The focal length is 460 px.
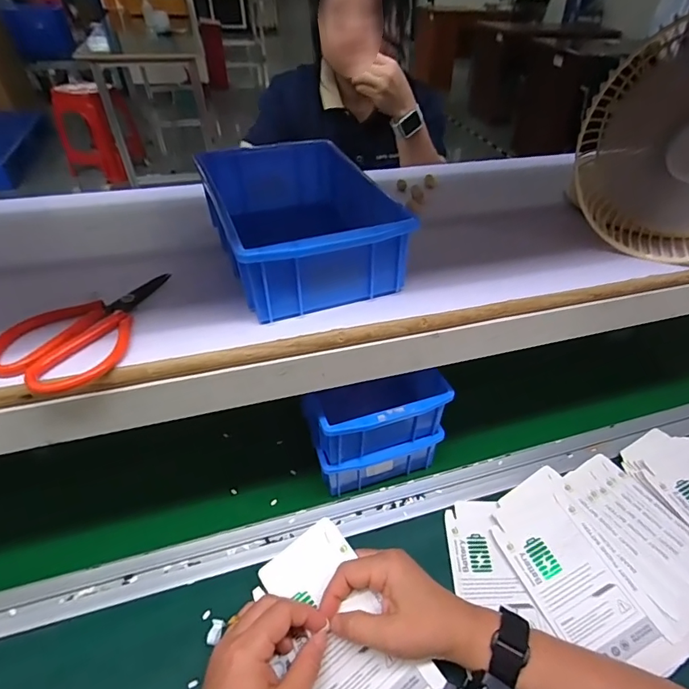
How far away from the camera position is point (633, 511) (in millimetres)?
437

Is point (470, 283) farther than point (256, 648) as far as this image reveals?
Yes

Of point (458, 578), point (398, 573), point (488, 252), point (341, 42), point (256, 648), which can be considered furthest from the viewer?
point (341, 42)

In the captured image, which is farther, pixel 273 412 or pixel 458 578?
pixel 273 412

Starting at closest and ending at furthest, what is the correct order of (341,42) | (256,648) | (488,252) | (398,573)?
(256,648) → (398,573) → (488,252) → (341,42)

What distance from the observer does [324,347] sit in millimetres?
338

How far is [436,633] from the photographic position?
1.070ft

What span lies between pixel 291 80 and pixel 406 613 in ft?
3.08

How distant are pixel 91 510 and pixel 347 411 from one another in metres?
0.34

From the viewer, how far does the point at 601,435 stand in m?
0.53

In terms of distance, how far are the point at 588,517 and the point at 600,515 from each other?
0.02 meters

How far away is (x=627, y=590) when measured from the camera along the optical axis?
0.37 metres

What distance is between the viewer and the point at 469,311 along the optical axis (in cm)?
35.7

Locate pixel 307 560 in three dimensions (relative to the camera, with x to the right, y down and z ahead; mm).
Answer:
(-31, 188, 392)

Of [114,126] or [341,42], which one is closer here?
[341,42]

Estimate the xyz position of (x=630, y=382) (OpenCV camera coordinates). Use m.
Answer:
(0.696, 0.093, 1.034)

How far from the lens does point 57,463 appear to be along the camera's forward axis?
21.54 inches

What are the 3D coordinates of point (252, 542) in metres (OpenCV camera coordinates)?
(-0.090, 0.198, 0.456)

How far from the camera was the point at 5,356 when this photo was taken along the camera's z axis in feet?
1.04

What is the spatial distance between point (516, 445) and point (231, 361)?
1186 millimetres

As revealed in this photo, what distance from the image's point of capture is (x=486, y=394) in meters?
1.32

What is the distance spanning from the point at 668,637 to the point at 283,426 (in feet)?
1.37

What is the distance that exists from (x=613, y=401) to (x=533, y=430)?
0.830ft
